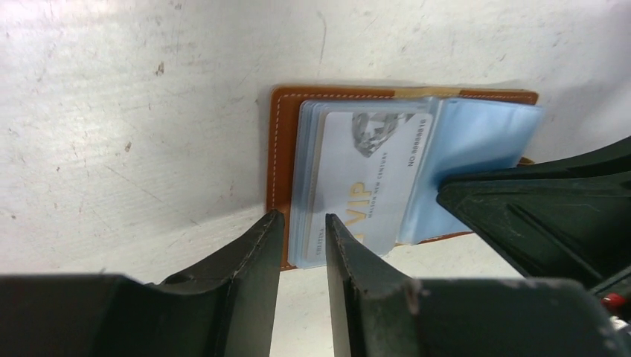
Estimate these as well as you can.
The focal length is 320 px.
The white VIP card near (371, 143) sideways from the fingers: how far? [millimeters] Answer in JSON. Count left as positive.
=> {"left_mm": -32}
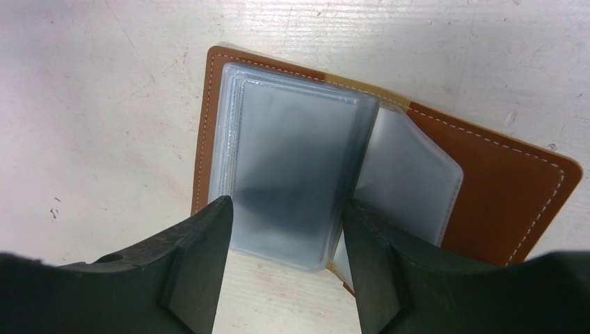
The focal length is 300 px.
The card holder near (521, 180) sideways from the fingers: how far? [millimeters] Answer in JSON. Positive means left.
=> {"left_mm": -104}
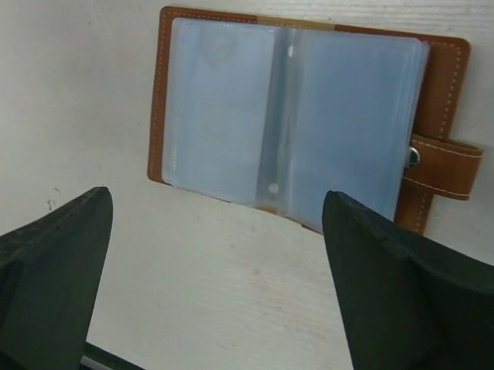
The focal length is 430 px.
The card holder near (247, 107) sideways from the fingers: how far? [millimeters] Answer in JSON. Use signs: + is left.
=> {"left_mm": -15}
